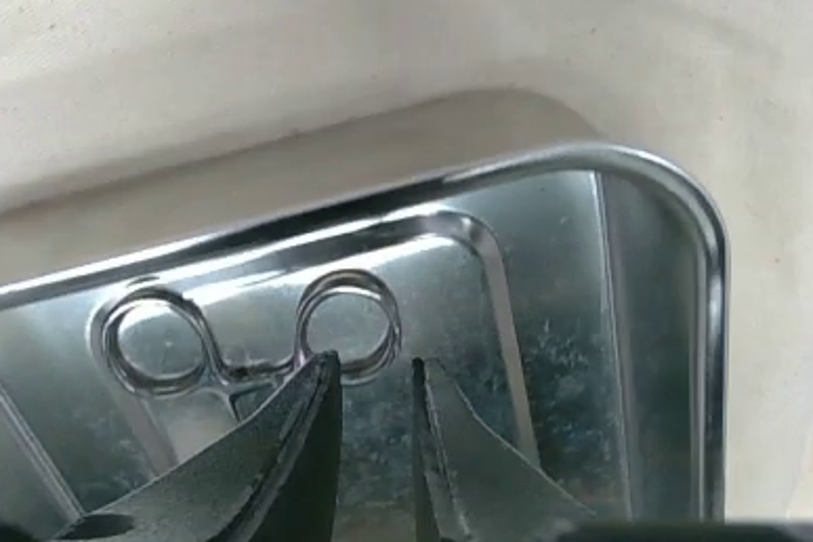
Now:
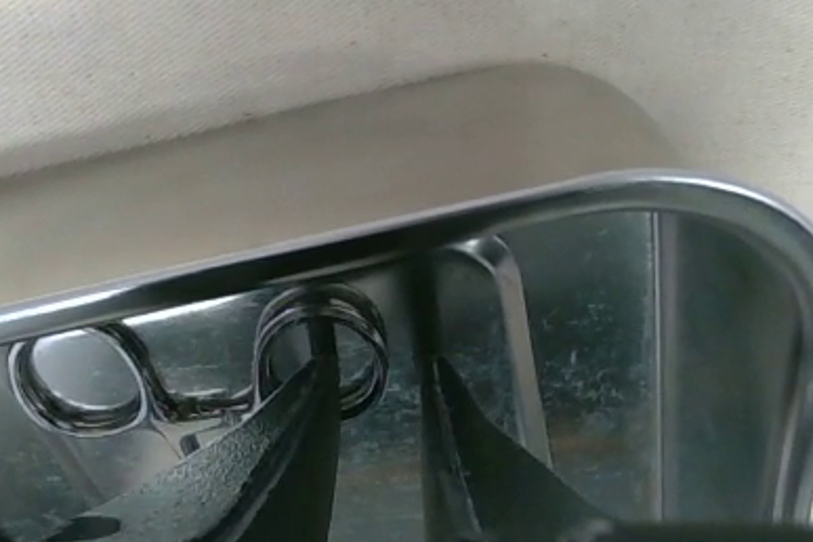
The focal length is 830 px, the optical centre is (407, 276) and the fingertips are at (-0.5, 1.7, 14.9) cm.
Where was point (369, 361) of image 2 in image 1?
[385, 330]
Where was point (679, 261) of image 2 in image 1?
[621, 236]
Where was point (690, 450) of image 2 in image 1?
[644, 411]
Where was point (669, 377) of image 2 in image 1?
[623, 343]
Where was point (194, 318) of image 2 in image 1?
[246, 288]
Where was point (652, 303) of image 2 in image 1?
[605, 276]
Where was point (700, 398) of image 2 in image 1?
[647, 353]
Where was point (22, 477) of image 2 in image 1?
[99, 443]
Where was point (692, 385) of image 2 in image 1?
[641, 349]
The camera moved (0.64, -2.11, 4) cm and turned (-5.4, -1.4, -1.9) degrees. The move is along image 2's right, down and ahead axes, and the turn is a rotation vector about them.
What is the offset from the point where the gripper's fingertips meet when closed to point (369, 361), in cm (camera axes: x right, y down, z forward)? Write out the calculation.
Match in image 1: (385, 330)
Lens distortion: small
With the camera's turn undone = (385, 330) rotated by (5.4, 1.4, 1.9) degrees = (405, 251)
Disparity in y = 251 - 361 = -110 px
Pixels from centre = 251 - 276 = -25 px
Depth = (focal length * move down - pixels from centre * move ahead) / disparity = (830 * (-2.11) - (-25) * 4) / (-110) = (-1751.3 - (-100)) / (-110) = -1651.3 / (-110) = 15.0 cm
Right of the camera = (x - centre x) * depth / focal length = (369 - 407) * 15.0 / 830 = -0.7 cm
Down from the camera = (y - centre y) * depth / focal length = (361 - 276) * 15.0 / 830 = 1.5 cm
Offset = (right, down, depth) - fingertips = (-0.7, 1.5, 15.0) - (-0.5, 1.7, 14.9) = (-0.2, -0.2, 0.1) cm
Between the fingers? yes
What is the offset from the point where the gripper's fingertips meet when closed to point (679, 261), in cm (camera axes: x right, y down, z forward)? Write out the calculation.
Match in image 1: (621, 236)
Lens distortion: small
With the camera's turn undone = (621, 236) rotated by (5.4, 1.4, 1.9) degrees = (647, 164)
Disparity in y = 164 - 261 = -97 px
Pixels from centre = 164 - 276 = -112 px
Depth = (focal length * move down - pixels from centre * move ahead) / disparity = (830 * (-2.11) - (-112) * 4) / (-97) = (-1751.3 - (-448)) / (-97) = -1303.3 / (-97) = 13.4 cm
Right of the camera = (x - centre x) * depth / focal length = (679 - 407) * 13.4 / 830 = 4.4 cm
Down from the camera = (y - centre y) * depth / focal length = (261 - 276) * 13.4 / 830 = -0.2 cm
Offset = (right, down, depth) - fingertips = (4.4, -0.2, 13.4) - (-0.5, 1.7, 14.9) = (4.9, -1.9, -1.5) cm
Between the fingers? no
